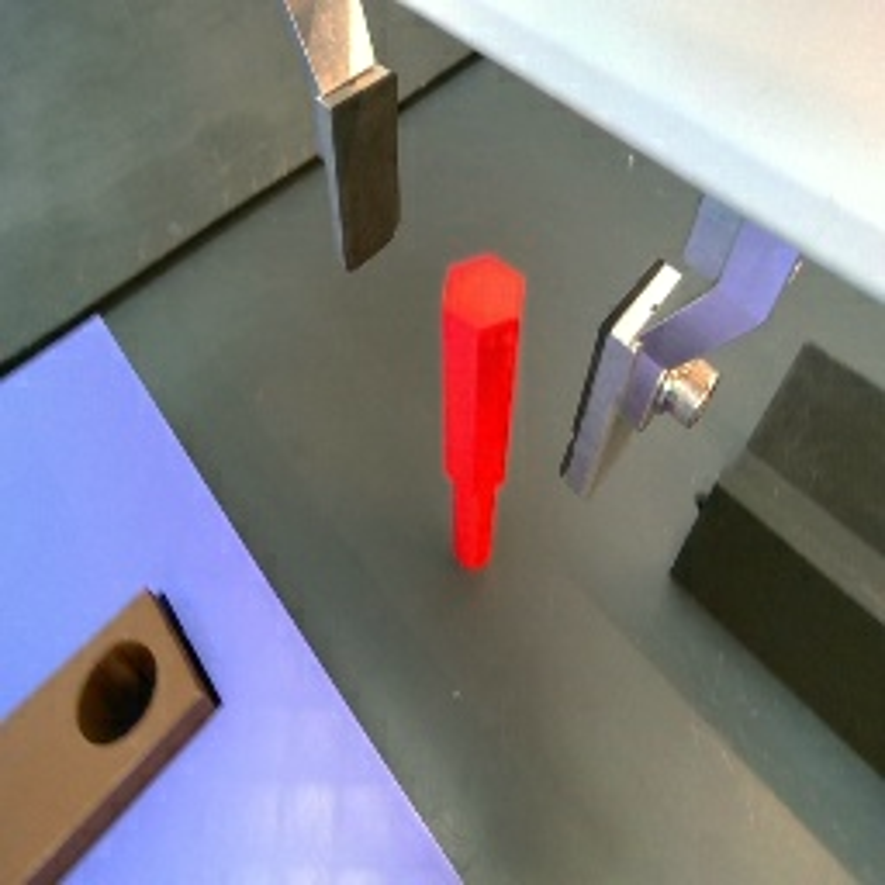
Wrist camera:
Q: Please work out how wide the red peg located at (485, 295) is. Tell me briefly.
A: Something like 1.9 centimeters.
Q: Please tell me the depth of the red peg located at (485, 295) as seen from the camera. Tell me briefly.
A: It's 13.7 centimeters away.
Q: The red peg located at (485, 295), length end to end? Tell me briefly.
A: About 9.6 centimeters.
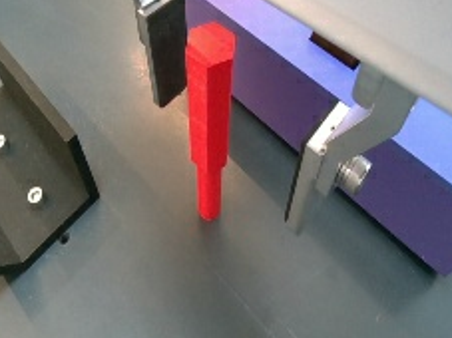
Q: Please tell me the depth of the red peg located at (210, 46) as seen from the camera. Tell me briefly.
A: It's 12.8 centimeters away.
